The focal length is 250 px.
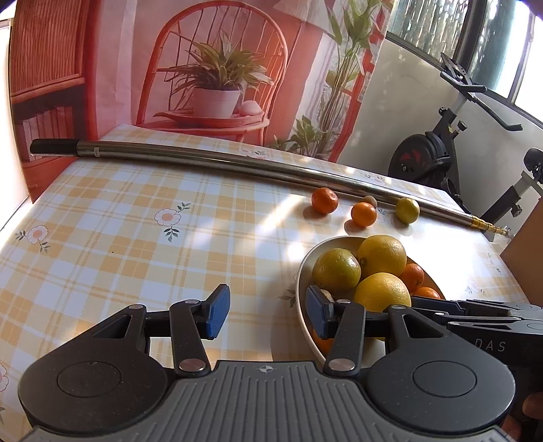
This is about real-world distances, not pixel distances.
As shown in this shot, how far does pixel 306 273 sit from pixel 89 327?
0.654 ft

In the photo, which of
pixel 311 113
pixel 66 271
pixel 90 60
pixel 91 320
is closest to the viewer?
pixel 91 320

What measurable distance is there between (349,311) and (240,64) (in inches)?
26.41

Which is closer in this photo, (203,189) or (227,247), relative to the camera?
(227,247)

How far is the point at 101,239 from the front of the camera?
227 mm

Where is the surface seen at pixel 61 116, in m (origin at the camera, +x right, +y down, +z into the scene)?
(-0.439, -0.243, 0.369)

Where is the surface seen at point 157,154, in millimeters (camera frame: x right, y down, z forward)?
(-165, -114, 349)

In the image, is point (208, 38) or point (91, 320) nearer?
point (91, 320)

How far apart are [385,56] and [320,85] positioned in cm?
76.5

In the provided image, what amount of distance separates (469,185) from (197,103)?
140.9cm

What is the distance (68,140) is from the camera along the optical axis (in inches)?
12.38

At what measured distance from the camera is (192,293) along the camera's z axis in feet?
0.706

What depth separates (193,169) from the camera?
36.9cm

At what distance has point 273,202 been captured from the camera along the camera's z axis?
0.353m

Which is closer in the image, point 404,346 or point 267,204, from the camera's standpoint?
point 404,346

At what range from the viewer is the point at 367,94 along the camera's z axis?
1254mm

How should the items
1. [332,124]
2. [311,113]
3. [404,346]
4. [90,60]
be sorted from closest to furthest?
[404,346] < [90,60] < [311,113] < [332,124]

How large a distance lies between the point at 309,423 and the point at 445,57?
1.564 m

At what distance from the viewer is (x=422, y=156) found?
1.158 m

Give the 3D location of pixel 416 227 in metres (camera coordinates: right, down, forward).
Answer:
(0.273, -0.004, 0.405)

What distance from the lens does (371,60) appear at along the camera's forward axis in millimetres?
826

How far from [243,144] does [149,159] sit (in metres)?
0.206

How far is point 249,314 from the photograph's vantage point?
21.3 cm
